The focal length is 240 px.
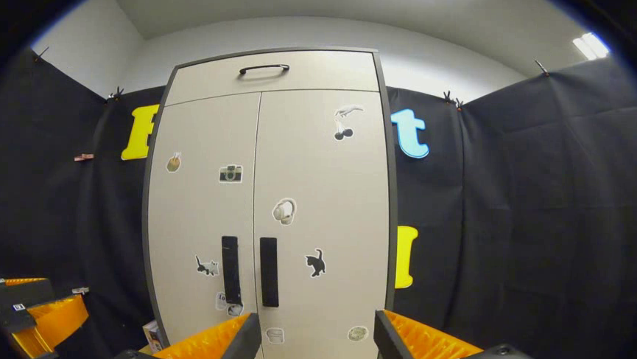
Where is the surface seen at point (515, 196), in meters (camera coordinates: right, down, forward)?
(0.751, 0.040, 0.671)

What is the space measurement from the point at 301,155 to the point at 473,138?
3.014 feet

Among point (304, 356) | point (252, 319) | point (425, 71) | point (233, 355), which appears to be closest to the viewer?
point (233, 355)

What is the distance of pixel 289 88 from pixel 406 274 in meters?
0.874

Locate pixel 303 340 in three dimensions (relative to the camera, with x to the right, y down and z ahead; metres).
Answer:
(-0.029, 0.343, 0.348)

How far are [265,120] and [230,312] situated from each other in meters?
0.426

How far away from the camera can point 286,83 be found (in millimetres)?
462

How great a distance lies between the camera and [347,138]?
423 mm

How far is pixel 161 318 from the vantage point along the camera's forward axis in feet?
1.162

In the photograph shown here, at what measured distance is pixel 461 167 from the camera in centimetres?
94.5

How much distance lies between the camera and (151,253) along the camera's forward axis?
37.8cm

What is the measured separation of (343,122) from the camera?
0.431 meters

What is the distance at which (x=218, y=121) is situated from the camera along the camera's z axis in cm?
43.6

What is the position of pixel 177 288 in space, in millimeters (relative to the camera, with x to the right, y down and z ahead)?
(-291, 241, 368)

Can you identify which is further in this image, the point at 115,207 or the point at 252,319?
the point at 115,207

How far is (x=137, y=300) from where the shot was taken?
2.274ft

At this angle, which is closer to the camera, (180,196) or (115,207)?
(180,196)

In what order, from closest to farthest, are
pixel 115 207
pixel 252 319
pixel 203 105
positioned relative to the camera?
1. pixel 252 319
2. pixel 203 105
3. pixel 115 207

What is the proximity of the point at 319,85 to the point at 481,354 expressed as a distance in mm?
513

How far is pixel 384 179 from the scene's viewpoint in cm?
40.4

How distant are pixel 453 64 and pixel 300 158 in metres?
1.414

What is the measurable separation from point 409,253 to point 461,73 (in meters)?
1.264

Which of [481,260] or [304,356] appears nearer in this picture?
[304,356]
